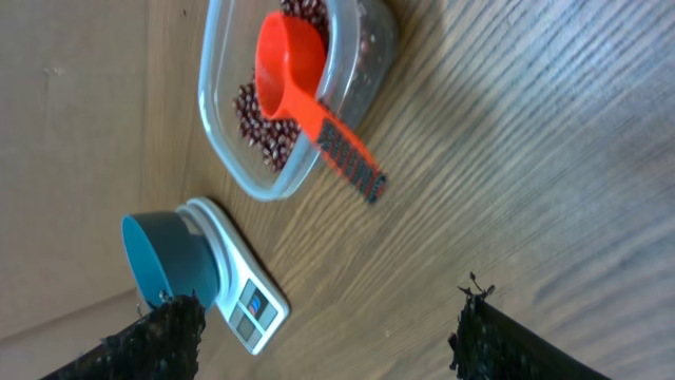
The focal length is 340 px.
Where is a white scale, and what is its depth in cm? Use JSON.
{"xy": [251, 304], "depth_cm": 42.2}
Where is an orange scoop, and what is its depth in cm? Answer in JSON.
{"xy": [289, 54], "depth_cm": 19.6}
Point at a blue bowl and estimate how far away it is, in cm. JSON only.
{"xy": [172, 262], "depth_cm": 37.5}
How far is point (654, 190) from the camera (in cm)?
14.8
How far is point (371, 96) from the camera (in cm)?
22.5
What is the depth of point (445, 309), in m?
0.243
